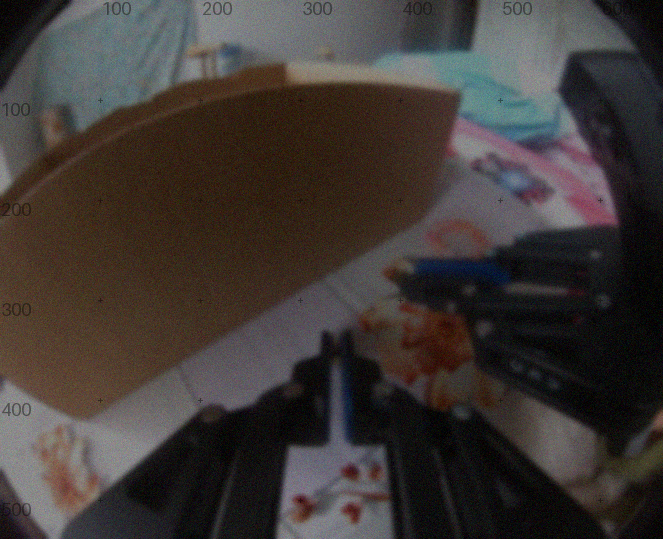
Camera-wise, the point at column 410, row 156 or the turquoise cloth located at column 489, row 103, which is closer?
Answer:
the point at column 410, row 156
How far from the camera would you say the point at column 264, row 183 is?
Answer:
~0.083 m
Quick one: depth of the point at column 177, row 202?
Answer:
~0.065 m
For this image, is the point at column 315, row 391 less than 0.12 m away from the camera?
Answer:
yep
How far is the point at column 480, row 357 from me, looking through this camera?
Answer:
~0.080 m
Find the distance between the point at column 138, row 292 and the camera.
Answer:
~0.074 m
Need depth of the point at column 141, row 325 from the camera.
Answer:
~0.084 m
